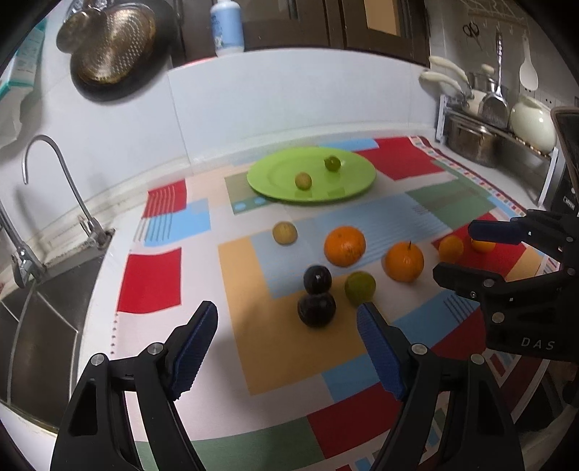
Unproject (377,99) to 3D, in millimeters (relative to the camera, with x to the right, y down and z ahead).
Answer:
(226, -364, 433)

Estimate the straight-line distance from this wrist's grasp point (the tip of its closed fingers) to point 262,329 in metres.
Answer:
0.064

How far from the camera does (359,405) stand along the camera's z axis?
123mm

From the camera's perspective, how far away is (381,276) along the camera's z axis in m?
0.205

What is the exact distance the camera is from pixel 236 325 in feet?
0.602

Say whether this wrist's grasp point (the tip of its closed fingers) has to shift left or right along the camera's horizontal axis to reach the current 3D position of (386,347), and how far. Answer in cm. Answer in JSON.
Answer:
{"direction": "right", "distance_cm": 3.9}

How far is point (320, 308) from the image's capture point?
16.5cm

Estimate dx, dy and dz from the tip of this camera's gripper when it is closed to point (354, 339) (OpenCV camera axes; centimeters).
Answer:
(5.5, 4.1, 3.2)

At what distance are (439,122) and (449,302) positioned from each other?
0.620 meters

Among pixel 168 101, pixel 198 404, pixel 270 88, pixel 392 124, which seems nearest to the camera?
pixel 198 404

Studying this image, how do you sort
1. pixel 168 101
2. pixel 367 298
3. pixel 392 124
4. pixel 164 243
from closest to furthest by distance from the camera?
pixel 367 298 → pixel 164 243 → pixel 168 101 → pixel 392 124

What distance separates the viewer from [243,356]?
0.161 metres

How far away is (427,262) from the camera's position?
0.689 ft

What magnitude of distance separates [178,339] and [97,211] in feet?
1.600

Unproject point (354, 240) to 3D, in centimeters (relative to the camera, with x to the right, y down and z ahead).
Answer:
(6.4, -0.6, 20.2)

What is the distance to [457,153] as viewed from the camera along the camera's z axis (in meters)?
0.469

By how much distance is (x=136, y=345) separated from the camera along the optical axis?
0.163m

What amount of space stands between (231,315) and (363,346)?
4.65 inches

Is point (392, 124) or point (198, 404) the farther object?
point (392, 124)

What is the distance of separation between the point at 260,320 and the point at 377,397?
11.7 cm

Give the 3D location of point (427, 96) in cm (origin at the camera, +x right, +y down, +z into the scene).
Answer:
(42.0, -44.6, 45.1)

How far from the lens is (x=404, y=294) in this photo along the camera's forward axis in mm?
186

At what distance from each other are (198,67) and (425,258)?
471 mm

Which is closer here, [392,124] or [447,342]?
[447,342]

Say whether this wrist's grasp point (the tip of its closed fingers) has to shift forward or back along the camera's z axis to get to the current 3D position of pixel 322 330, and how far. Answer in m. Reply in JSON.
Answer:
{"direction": "forward", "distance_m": 0.042}

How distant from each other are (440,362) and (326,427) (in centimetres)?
10.4

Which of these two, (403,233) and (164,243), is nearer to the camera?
(403,233)
